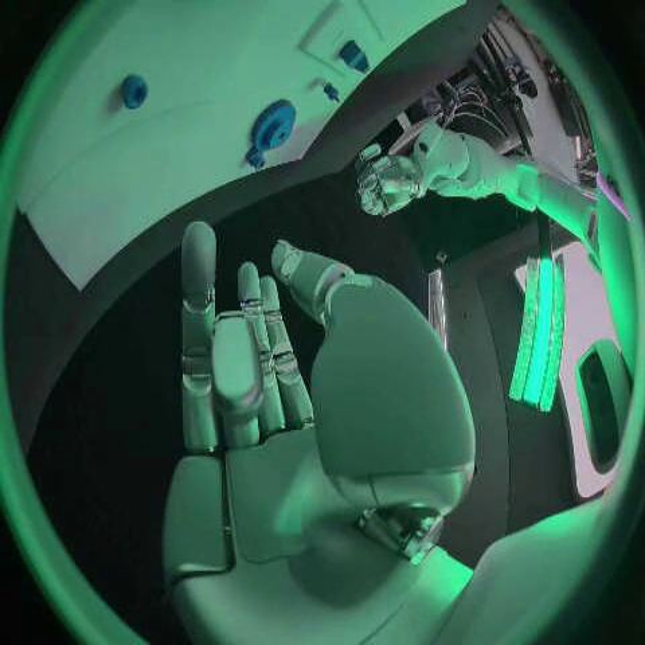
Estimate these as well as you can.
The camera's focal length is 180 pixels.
Need the closer of the surface at <227, 161> and the surface at <161, 253> to the camera. Answer in a sentence. Of the two, the surface at <227, 161> and the surface at <161, 253>, the one nearest the camera is the surface at <227, 161>.
Can you tell how far the surface at <303, 143> is from the camera, in millimetres? Answer in a sentence. The camera is separated from the surface at <303, 143> by 261 mm.
How much distance lies between the surface at <195, 176> and the surface at <176, 178>, point to point, in millimetres? Answer in a sentence. The estimated distance from the surface at <176, 178> to the surface at <195, 176> is 26 mm.
Give me the depth of the surface at <176, 178>. Use millimetres. Answer in a sentence. The distance from the camera to the surface at <176, 178> is 121 mm.
Give me the range from the camera to the surface at <187, 208>. Use millimetres. Answer in a sentence. The surface at <187, 208> has a depth from the camera of 183 mm.
I'd like the distance from the camera to the surface at <195, 176>. Use millimetres. Answer in a sentence. The z-distance from the camera to the surface at <195, 176> is 143 mm.
need distance the surface at <303, 143> to the surface at <161, 253>
Use millimetres. Answer in a sentence. The straight-line distance between the surface at <303, 143> and the surface at <161, 253> is 271 mm.
What depth does the camera see the surface at <285, 148> at, in millimetres? Answer in a sentence. The distance between the lens and the surface at <285, 148> is 239 mm.
